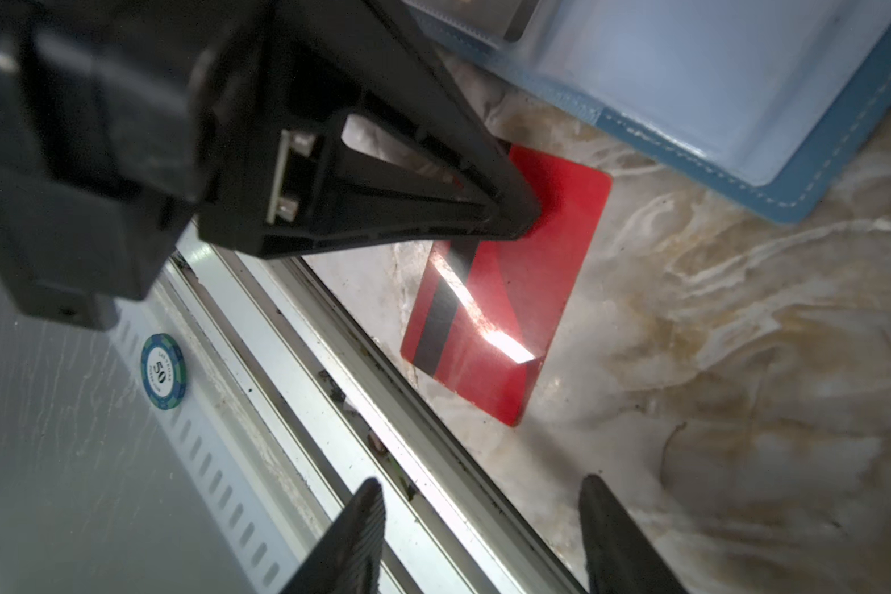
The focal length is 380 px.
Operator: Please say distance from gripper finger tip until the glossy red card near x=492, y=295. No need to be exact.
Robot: around 6 cm
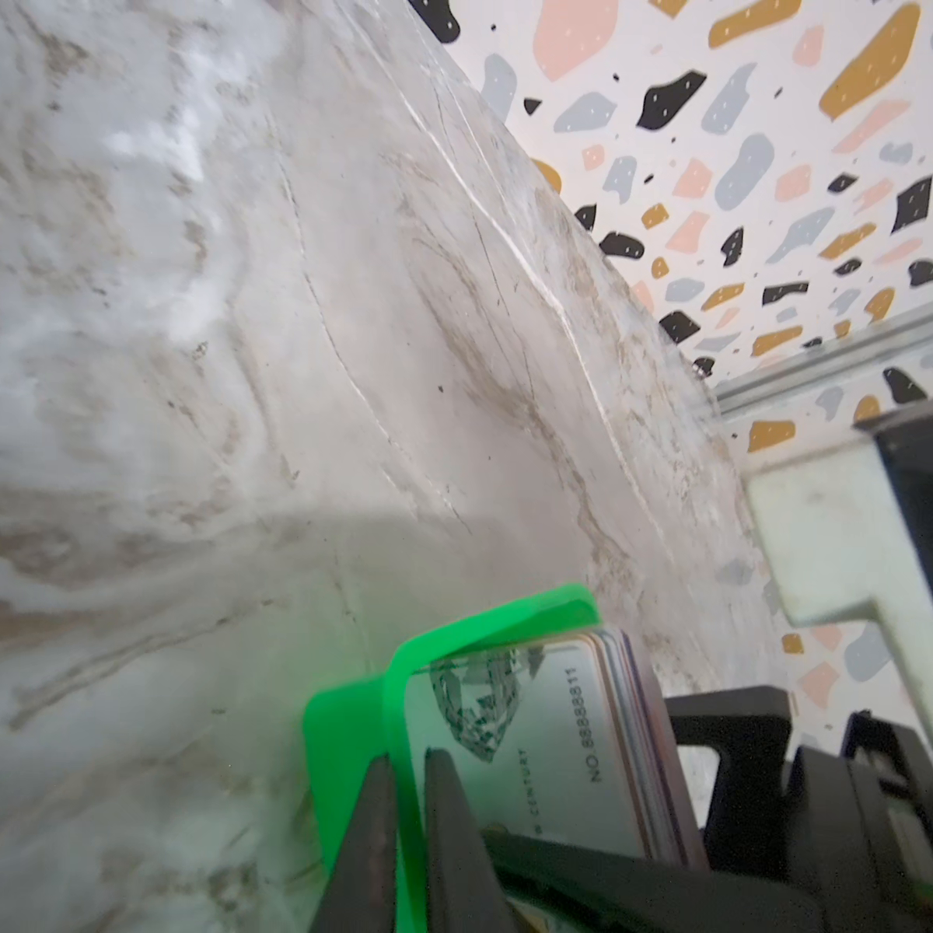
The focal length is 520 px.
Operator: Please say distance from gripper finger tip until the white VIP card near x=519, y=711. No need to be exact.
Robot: around 3 cm
